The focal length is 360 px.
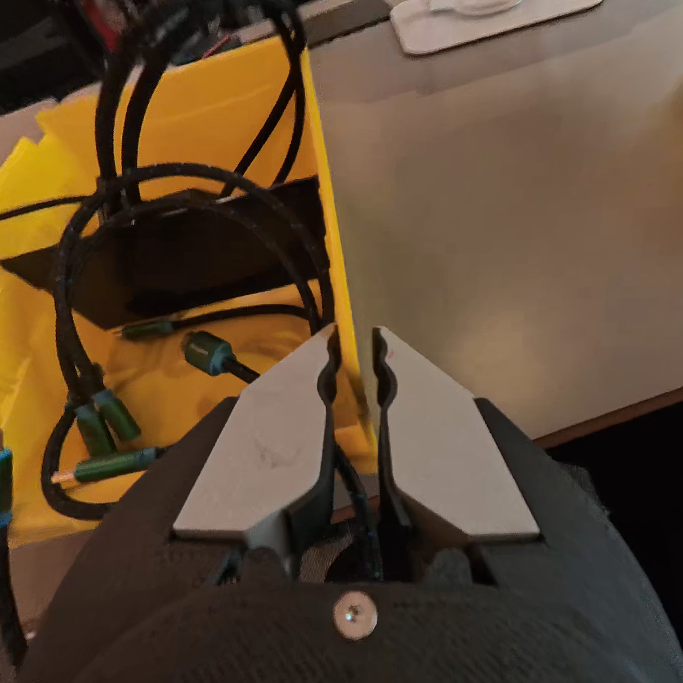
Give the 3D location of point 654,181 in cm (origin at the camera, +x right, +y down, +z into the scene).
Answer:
(22.5, -11.4, 25.7)

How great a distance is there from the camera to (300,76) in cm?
23.2

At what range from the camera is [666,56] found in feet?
1.09

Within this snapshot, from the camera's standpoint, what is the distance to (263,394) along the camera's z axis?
3.78 inches

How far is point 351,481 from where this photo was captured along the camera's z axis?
0.461 ft

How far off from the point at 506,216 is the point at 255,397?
0.831 feet

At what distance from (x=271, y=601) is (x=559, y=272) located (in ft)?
0.83

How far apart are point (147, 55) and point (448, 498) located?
0.20m

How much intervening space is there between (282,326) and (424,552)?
0.642 ft

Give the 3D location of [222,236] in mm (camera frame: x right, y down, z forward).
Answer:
(-70, -62, 223)

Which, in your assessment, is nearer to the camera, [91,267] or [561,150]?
[91,267]

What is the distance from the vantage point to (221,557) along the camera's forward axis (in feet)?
0.20

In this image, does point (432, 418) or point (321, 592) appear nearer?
point (321, 592)

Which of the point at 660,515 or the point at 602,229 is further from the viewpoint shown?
the point at 660,515

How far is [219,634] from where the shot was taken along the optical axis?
0.05 m

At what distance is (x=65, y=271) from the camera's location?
19.0cm

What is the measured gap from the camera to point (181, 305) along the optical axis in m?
0.27
